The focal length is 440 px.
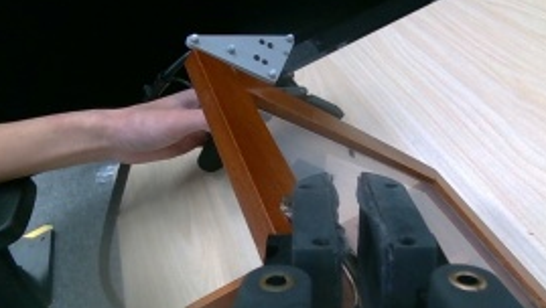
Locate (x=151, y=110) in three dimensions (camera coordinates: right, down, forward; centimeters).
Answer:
(-10.5, -3.7, 39.4)

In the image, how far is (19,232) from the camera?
39.0 centimetres

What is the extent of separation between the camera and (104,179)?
1747 millimetres

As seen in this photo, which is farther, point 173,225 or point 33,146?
point 173,225

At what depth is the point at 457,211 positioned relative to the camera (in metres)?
0.312

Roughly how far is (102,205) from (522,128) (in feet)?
5.010

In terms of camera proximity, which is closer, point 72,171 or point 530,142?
point 530,142

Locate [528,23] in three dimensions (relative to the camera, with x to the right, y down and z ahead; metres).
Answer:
(0.276, -0.141, 0.464)

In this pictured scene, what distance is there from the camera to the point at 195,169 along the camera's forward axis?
1.614 feet

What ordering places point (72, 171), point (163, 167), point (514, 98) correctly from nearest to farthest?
point (514, 98) < point (163, 167) < point (72, 171)

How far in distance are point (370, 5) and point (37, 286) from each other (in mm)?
1343

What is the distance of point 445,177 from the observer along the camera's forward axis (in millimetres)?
371

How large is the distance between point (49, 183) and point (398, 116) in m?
1.764

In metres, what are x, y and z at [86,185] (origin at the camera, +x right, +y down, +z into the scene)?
(-0.723, 0.125, 1.762)

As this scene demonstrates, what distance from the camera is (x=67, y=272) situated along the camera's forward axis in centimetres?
146.4

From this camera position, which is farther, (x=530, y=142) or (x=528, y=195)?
(x=530, y=142)

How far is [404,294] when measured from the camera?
3.04 inches

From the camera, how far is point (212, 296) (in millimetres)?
299

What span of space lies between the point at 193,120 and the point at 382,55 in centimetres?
25.4

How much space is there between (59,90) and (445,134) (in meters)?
0.673

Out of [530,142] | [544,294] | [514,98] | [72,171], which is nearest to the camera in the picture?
[544,294]

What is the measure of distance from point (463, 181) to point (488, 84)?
0.403 ft

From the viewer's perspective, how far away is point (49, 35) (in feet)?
2.484
